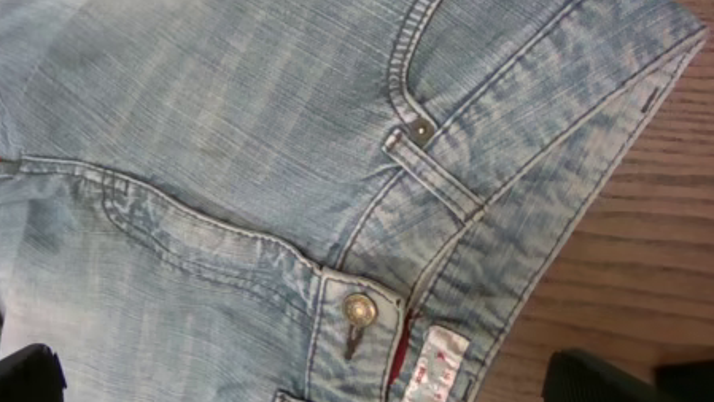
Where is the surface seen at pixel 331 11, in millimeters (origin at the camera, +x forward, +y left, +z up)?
(258, 13, 96)

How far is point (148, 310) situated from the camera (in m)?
0.30

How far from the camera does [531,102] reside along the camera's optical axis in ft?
0.77

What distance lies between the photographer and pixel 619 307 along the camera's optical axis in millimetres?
229

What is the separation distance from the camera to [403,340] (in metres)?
0.26

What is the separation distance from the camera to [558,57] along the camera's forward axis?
0.23 metres

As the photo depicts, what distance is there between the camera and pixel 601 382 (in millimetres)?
83

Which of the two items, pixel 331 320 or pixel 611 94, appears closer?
pixel 611 94

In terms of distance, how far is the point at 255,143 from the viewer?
27.4 cm

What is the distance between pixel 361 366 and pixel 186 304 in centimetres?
10.7

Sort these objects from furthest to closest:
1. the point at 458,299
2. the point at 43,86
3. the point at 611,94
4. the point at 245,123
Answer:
the point at 43,86 > the point at 245,123 > the point at 458,299 > the point at 611,94

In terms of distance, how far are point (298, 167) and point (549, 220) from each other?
121mm

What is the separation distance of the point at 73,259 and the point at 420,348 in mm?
223

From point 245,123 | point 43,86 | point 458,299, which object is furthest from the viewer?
point 43,86

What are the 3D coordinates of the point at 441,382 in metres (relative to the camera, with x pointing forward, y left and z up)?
(0.252, -0.039, -0.086)

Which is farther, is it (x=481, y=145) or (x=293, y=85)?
(x=293, y=85)

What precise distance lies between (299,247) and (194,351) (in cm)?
9.2

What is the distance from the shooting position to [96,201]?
12.09 inches

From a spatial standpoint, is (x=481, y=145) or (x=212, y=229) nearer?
(x=481, y=145)

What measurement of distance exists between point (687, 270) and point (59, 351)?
34.9 centimetres

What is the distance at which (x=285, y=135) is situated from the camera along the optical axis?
0.882ft

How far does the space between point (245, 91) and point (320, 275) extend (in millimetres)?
106

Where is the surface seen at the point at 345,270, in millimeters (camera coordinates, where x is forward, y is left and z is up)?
(263, 6, -35)
